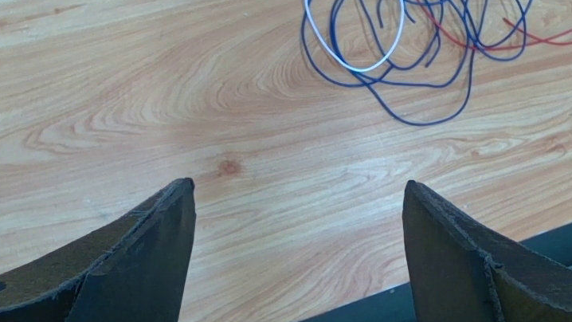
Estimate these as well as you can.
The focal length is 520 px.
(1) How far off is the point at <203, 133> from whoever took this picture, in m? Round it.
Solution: 0.36
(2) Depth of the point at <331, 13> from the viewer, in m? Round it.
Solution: 0.38
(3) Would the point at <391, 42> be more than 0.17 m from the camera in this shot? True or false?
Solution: True
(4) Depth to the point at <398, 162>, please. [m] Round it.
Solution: 0.38
